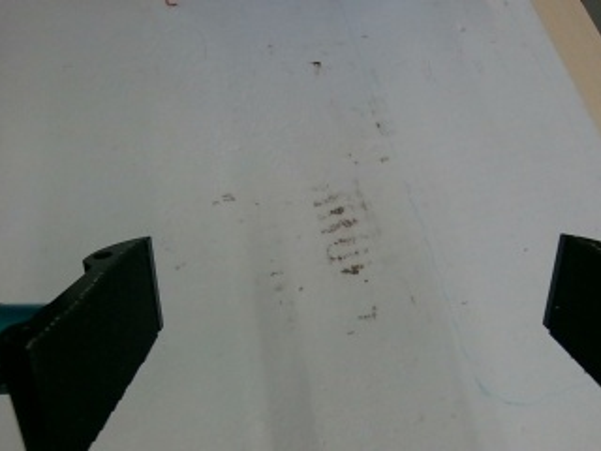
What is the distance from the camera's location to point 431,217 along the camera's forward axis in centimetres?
31.3

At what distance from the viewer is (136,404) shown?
24.6 centimetres

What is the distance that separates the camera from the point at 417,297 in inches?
11.41

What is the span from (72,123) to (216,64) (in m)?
0.119

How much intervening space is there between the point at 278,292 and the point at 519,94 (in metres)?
0.284

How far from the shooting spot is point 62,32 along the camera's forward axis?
327 mm

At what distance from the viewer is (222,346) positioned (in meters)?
0.263

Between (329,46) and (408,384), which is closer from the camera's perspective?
(408,384)

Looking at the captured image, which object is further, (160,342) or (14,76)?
(14,76)

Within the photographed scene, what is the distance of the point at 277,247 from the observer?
28.9 centimetres

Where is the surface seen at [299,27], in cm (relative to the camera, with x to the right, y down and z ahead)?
(-0.1, -17.5, 35.9)

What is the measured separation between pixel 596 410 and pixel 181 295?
0.296 meters

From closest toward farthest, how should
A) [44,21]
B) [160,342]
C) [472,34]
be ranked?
[160,342] → [44,21] → [472,34]

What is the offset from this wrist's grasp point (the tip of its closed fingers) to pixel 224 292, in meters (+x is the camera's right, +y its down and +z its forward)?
(-0.061, 0.038, 0.162)

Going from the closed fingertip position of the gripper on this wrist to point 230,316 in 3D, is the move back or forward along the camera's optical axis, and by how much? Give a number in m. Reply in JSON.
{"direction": "forward", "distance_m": 0.157}

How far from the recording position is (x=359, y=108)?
338mm

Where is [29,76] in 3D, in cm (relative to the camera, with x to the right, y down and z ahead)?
(-20.5, -11.3, 31.0)

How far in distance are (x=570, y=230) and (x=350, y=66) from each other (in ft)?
0.744

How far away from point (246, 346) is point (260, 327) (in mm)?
14

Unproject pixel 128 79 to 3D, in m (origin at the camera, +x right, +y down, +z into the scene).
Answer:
(-0.134, -0.114, 0.319)

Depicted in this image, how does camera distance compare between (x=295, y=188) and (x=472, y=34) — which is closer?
(x=295, y=188)

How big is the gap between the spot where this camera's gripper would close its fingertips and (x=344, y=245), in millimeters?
185

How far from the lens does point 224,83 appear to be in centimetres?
32.9

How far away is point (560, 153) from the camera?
351mm

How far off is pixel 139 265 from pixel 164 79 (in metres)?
0.273

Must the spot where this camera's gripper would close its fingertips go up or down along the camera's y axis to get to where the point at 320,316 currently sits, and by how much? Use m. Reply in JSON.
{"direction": "down", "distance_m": 0.055}

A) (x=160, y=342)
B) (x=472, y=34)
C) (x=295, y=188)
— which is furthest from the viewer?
(x=472, y=34)
